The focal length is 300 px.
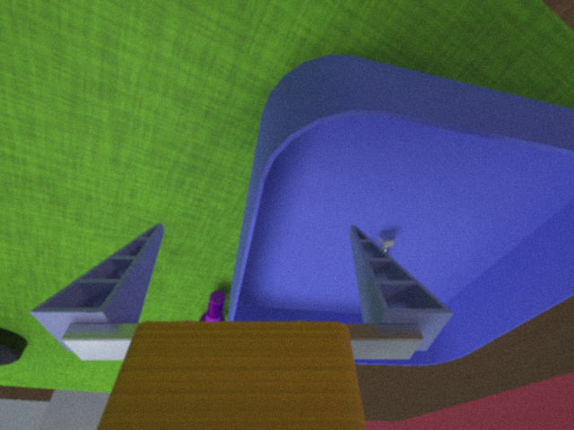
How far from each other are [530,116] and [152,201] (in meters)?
0.240

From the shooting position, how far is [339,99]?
122mm

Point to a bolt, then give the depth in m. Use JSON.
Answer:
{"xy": [387, 240], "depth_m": 0.249}

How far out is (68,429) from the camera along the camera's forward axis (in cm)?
155.3

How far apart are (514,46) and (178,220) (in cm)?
24.2

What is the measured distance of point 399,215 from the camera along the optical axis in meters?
0.244

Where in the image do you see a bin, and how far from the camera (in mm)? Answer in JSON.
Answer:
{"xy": [413, 188], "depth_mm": 224}

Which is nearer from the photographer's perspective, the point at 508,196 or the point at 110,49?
the point at 110,49

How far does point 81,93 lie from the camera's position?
0.542 ft

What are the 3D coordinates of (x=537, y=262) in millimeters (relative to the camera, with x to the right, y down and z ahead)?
(218, 41, 261)

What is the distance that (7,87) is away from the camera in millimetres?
161

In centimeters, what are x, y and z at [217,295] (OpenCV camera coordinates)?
(-7.0, 8.1, 30.2)

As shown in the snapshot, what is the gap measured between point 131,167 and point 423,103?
18.1 centimetres

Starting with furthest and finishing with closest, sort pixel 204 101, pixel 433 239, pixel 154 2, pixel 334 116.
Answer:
1. pixel 433 239
2. pixel 204 101
3. pixel 154 2
4. pixel 334 116

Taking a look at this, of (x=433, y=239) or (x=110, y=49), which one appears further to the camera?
(x=433, y=239)

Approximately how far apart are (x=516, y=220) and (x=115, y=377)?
61.5 cm

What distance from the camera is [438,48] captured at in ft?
0.515

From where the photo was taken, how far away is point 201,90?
167mm

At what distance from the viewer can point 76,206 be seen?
0.739 ft
